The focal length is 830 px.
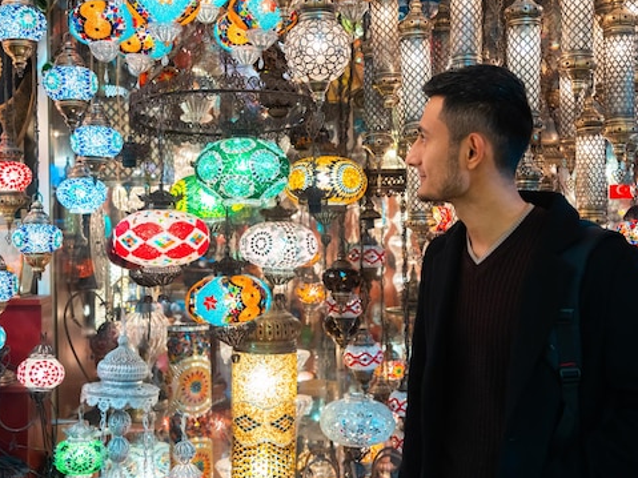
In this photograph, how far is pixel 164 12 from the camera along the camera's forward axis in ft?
6.71

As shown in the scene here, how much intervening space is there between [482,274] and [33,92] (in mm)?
2736

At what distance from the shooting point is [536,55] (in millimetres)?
2187

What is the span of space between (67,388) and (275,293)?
147cm

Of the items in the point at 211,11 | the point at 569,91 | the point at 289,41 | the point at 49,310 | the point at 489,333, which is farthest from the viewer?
the point at 49,310

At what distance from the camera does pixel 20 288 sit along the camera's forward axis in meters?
3.52

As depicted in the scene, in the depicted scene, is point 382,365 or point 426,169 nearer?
point 426,169

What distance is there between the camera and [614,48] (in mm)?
2401

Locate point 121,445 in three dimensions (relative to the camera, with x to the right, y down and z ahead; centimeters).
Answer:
(-63, 66, 265)

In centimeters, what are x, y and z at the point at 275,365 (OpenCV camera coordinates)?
(-14, 40, 259)

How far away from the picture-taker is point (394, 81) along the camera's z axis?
2344mm

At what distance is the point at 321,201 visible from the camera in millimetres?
2497

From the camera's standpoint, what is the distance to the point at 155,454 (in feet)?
9.22

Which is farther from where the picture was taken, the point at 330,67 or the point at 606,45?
the point at 606,45

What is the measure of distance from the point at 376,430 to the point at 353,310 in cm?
41

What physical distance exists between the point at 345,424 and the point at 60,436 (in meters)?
1.71

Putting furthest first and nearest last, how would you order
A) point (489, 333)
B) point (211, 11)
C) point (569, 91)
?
point (569, 91), point (211, 11), point (489, 333)

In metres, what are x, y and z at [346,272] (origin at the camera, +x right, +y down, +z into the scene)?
(0.09, 0.11, 2.63)

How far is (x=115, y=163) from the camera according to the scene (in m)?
3.27

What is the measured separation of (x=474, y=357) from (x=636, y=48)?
1.73 m

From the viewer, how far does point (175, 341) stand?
3.12 m

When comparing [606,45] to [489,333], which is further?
[606,45]

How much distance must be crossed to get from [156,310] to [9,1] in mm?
1087
